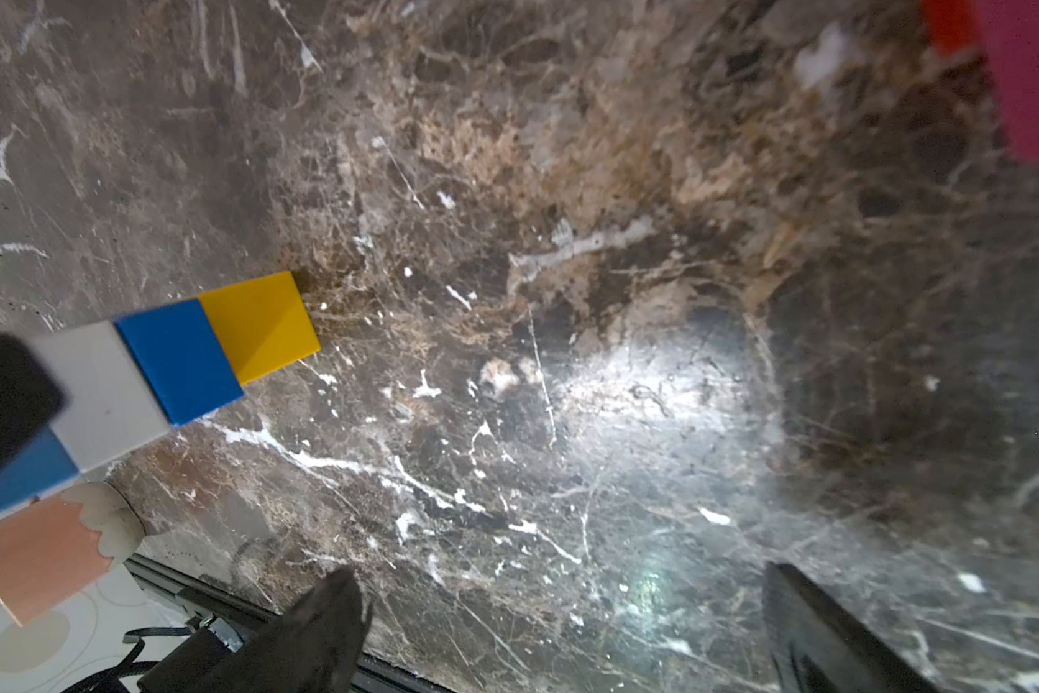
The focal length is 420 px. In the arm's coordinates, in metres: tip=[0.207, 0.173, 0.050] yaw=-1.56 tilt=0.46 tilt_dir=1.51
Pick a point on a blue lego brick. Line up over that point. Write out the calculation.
Blue lego brick: at (168, 334)
Spot straight below the gripper: (626, 471)
Gap right in the image ≈ -0.124 m
Gap up in the image ≈ 0.039 m
Image right, in the arm's axes = (cos(yaw), sin(yaw)) = (cos(-1.56), sin(-1.56)) = (0.011, -1.000)
Image up, in the arm's axes = (-sin(yaw), cos(yaw)) = (1.000, 0.011)
Move = gap right · image right + gap up · image up = -0.124 · (0.011, -1.000) + 0.039 · (1.000, 0.011) = (0.038, 0.124) m
Target = tip + move = (0.207, 0.173) + (0.038, 0.124) = (0.245, 0.297) m
Distance to move = √(0.038² + 0.124²) = 0.130 m
Lined up already (within 0.02 m)? 0.130 ≥ 0.02, so no
